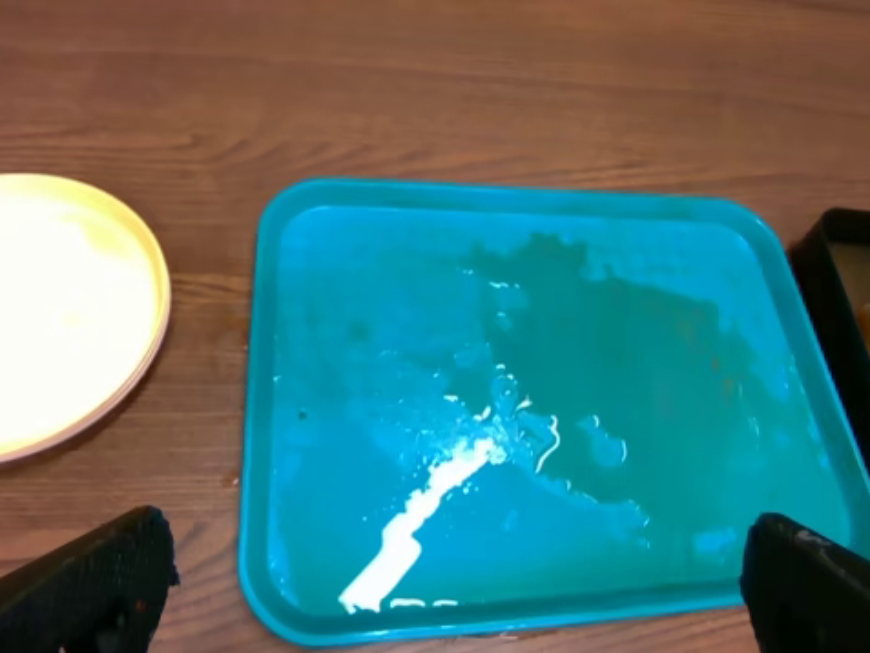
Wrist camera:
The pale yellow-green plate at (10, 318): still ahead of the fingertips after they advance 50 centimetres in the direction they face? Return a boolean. false
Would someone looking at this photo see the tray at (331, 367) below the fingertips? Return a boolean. False.
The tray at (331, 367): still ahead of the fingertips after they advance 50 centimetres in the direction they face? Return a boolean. false
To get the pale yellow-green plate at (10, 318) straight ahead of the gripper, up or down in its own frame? It's down in the gripper's frame.
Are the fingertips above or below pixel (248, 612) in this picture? In the picture, the fingertips are above pixel (248, 612).
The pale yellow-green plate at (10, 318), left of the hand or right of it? Left, as far as I can tell.
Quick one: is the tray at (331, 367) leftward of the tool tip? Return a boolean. true
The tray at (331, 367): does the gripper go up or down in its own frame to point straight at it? It's down.
